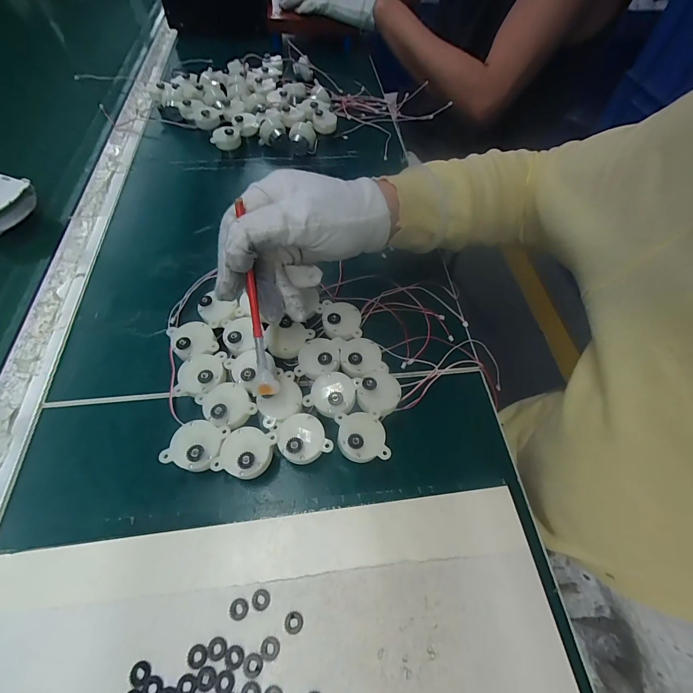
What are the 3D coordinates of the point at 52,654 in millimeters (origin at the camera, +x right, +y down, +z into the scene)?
(-161, 169, 191)

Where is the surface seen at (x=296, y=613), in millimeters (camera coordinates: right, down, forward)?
(-29, 158, 206)

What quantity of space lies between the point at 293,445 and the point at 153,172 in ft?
1.289

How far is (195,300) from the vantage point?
317 millimetres

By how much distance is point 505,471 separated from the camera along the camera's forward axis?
25.5 centimetres

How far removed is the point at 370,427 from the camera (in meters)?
0.243

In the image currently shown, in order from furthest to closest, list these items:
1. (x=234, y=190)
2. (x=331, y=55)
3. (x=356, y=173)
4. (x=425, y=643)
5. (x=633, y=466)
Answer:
(x=331, y=55)
(x=356, y=173)
(x=234, y=190)
(x=425, y=643)
(x=633, y=466)

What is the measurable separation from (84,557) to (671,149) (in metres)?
0.416

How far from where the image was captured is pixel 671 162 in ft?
0.615

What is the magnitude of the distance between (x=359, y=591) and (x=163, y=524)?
5.25 inches

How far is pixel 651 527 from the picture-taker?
0.172 metres

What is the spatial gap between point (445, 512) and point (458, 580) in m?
0.039

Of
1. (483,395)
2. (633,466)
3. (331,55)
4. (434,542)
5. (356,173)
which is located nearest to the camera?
(633,466)

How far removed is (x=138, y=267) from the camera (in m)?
0.340

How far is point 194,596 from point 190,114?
0.518 meters

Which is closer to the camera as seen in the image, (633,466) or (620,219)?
(633,466)

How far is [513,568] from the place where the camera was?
0.222 meters

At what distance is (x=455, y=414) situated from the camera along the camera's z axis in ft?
0.920

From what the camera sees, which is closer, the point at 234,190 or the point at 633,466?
the point at 633,466

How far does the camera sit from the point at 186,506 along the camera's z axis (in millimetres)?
236

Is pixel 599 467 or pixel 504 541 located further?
pixel 504 541

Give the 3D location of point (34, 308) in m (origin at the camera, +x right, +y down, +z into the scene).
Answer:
(-0.279, -0.034, 0.311)

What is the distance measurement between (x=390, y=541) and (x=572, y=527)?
112mm
